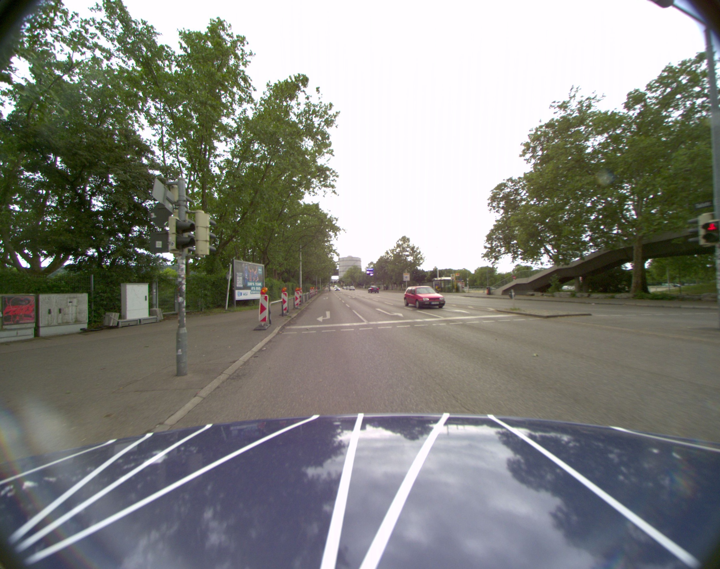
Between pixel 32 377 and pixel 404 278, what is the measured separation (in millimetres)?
56587

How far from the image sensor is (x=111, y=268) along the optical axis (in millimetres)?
12015

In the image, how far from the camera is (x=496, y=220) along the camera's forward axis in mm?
35434

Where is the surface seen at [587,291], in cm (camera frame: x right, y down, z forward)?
(2382, 39, 2660)

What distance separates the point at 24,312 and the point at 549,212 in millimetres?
31077

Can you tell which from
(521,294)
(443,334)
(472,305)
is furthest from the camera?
(521,294)

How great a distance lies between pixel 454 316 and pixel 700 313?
12.0 metres

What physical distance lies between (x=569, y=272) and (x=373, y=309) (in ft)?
72.3

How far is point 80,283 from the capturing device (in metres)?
10.5

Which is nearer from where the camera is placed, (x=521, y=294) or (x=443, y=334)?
(x=443, y=334)

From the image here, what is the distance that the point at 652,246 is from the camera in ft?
66.8

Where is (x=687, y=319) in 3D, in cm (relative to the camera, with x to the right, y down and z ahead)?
(1337, 130, 1036)

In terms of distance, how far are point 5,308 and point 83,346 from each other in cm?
291

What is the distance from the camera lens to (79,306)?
9180 mm

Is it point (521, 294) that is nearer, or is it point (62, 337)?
point (62, 337)

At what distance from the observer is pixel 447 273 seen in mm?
50156

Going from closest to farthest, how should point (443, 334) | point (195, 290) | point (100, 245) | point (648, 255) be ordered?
point (443, 334) → point (100, 245) → point (195, 290) → point (648, 255)

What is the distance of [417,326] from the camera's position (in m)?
10.4

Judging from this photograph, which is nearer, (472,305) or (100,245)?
(100,245)

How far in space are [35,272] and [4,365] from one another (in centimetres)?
2133

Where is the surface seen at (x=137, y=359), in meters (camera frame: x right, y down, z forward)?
(-5.45, 1.74, 6.14)

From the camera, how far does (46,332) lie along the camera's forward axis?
850 centimetres

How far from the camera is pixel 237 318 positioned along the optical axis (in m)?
13.3
